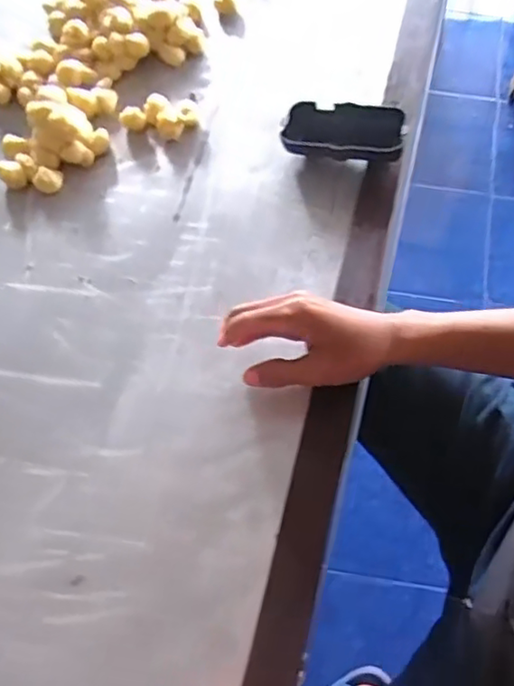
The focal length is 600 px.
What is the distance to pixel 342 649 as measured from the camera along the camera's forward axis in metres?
0.985

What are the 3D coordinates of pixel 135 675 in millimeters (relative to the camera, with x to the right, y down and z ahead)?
(-79, 220, 397)

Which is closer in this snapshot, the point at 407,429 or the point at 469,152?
the point at 407,429

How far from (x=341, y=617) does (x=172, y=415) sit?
28.65 inches

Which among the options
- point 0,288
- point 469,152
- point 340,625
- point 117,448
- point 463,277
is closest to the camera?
point 117,448

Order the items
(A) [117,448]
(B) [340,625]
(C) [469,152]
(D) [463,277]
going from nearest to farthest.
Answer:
(A) [117,448]
(B) [340,625]
(D) [463,277]
(C) [469,152]

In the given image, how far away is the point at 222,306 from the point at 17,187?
0.224 meters

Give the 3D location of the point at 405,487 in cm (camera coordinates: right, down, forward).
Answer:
(15.8, 15.4, 61.7)

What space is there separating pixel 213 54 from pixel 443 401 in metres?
0.422

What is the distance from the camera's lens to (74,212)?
0.559 meters

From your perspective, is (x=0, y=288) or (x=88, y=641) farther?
(x=0, y=288)

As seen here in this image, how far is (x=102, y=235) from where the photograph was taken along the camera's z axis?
54.5 centimetres

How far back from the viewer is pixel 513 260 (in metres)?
1.315

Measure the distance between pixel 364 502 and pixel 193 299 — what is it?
750 mm

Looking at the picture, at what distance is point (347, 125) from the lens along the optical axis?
549mm

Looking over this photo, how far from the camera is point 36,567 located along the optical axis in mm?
437

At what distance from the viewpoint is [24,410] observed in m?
0.489

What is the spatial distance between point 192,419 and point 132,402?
0.050m

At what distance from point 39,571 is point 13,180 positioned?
33.9 cm

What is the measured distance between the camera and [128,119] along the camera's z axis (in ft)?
1.935

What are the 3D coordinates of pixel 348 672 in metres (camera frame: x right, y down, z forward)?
(0.152, 0.549, 0.958)

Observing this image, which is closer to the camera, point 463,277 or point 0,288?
point 0,288

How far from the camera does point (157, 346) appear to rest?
0.498m
